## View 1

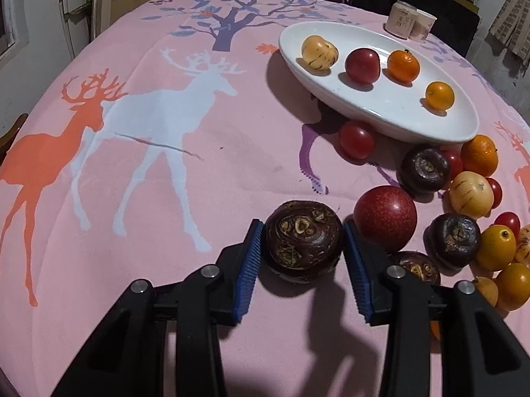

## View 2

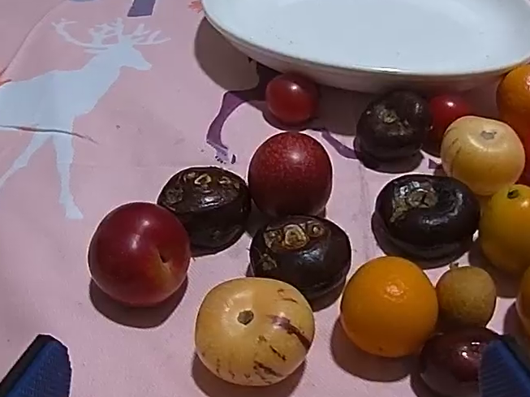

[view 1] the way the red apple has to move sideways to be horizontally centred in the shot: left.
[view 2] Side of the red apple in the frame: left.
